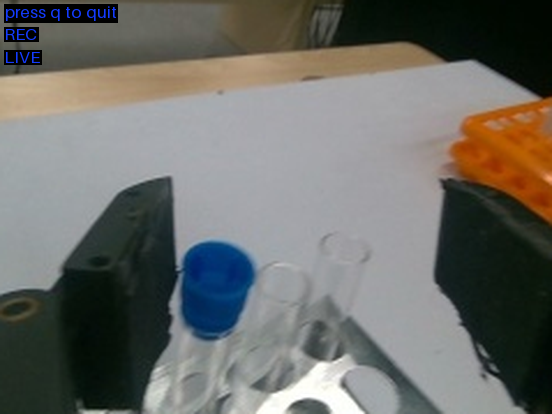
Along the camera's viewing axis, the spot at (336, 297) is 157 millimeters out.
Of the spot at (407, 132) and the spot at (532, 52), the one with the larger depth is the spot at (532, 52).
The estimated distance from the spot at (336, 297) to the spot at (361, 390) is 30 millimeters.
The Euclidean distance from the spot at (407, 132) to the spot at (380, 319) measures 237 millimeters.
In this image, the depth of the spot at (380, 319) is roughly 283 millimeters.
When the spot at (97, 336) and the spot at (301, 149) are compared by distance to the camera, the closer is the spot at (97, 336).
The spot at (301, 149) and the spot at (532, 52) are 1055 millimeters apart.
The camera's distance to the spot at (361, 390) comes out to 158 millimeters.
